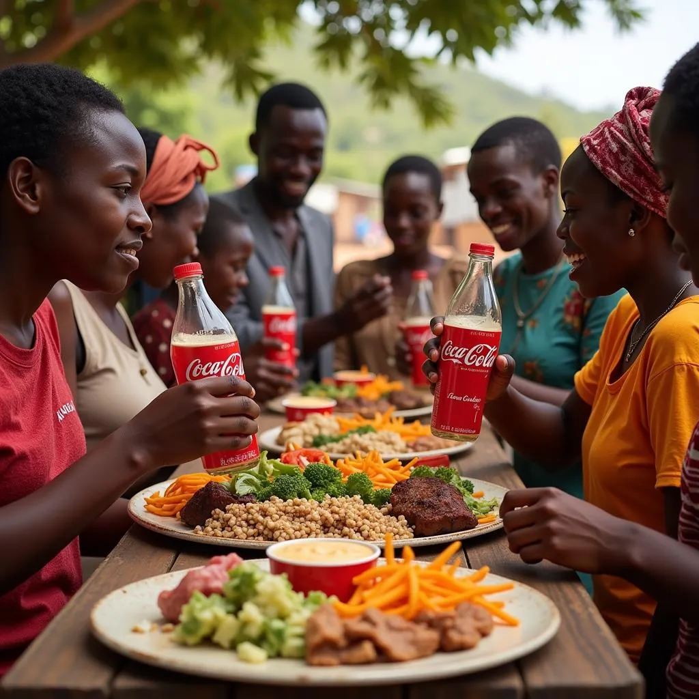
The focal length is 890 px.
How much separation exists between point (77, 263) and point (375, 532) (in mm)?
1069

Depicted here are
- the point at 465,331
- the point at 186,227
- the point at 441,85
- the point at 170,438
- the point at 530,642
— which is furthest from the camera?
the point at 441,85

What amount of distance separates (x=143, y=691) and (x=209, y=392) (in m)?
0.81

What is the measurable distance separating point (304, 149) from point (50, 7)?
3.43 meters

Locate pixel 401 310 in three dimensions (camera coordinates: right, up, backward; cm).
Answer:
(36, 26, -607)

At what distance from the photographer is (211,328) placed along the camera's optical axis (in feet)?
8.82

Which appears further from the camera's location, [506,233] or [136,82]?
[136,82]

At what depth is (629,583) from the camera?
2.62 m

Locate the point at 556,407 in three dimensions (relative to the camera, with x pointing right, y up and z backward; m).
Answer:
(0.81, -0.23, -3.46)

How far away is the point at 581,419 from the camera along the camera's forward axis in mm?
3420

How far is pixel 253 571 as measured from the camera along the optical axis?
165 cm

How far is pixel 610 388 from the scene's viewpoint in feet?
9.14

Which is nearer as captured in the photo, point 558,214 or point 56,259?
point 56,259

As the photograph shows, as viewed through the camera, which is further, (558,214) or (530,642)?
(558,214)

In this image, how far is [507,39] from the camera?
8.49 meters

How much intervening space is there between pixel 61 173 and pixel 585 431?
1.85m

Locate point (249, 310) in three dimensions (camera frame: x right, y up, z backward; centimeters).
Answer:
(-68, 26, -602)

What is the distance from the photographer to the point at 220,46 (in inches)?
342

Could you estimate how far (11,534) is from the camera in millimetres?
2008

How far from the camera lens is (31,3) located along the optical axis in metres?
8.12

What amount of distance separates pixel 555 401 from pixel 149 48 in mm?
7237

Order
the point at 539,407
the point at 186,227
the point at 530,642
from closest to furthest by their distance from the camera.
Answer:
the point at 530,642
the point at 539,407
the point at 186,227

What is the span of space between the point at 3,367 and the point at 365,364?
3998 millimetres
